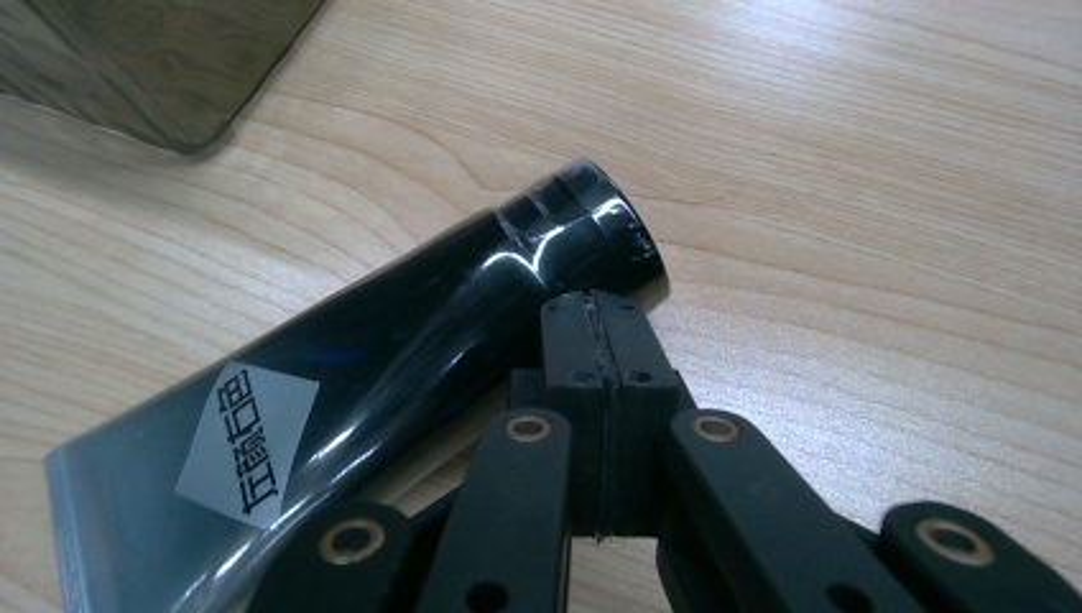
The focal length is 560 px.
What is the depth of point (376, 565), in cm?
5.1
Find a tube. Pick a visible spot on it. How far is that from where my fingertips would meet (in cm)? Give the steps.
Where the fingertips would meet: pixel (584, 338), depth ≈ 11.2 cm
Tube: pixel (185, 486), depth ≈ 10.0 cm
Ahead = object depth − fingertip depth = 10.0 − 11.2 = -1.2 cm
Right of the fingertips ≈ -7.3 cm
Down from the fingertips ≈ 2.6 cm
Distance = √(ahead² + right² + down²) = √((-1.2)² + (-7.3)² + 2.6²) = 7.8 cm
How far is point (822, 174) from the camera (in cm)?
15.3
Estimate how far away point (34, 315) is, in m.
0.150
